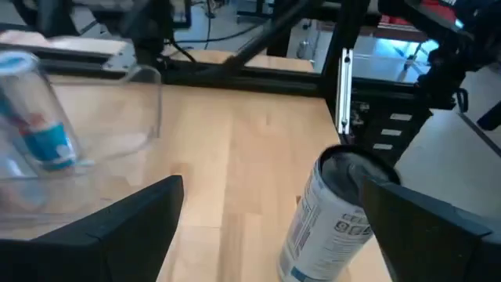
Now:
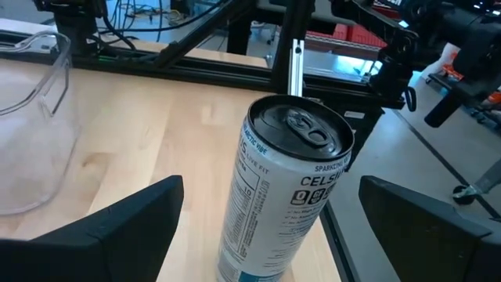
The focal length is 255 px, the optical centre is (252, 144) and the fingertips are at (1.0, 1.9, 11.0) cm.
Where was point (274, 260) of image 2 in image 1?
[320, 267]
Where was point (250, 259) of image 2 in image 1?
[302, 261]
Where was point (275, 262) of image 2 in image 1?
[321, 270]
